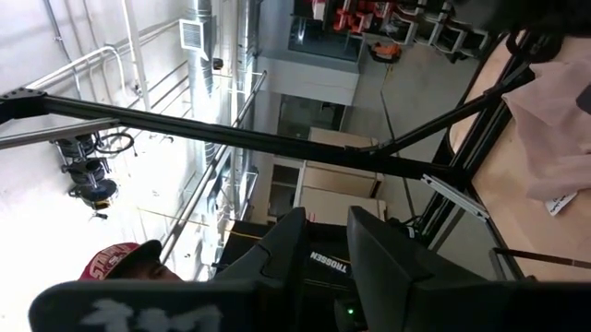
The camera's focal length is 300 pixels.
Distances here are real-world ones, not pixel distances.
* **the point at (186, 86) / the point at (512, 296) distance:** 468.8 centimeters.
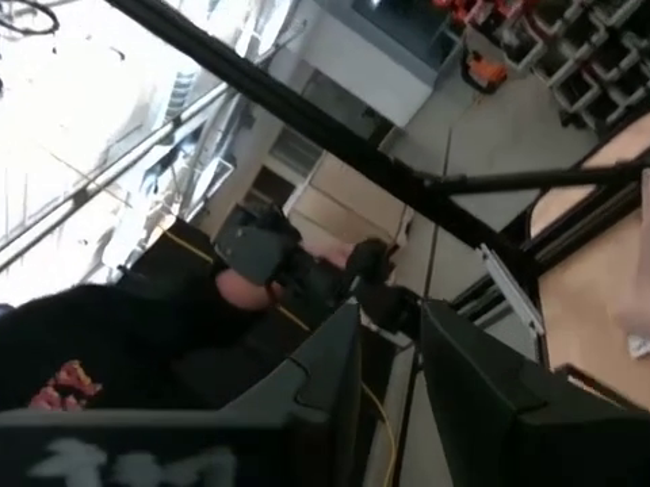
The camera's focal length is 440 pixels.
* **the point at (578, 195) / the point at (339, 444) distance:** 71.7 centimeters.
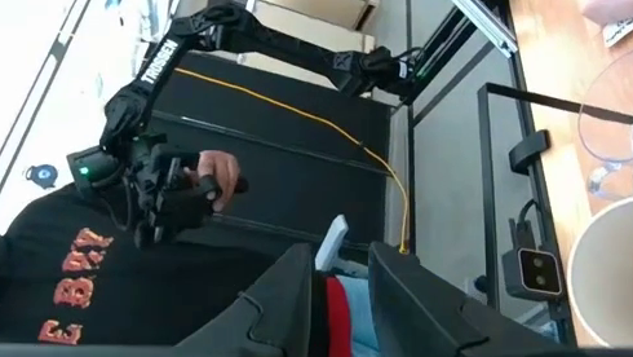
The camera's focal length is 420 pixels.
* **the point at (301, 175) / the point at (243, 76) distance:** 73.1 centimeters.
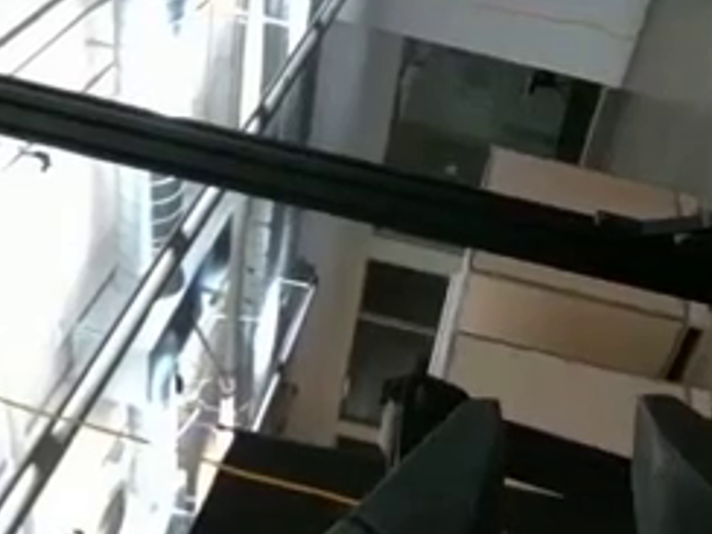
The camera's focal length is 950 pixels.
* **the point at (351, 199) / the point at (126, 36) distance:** 403.5 centimeters.
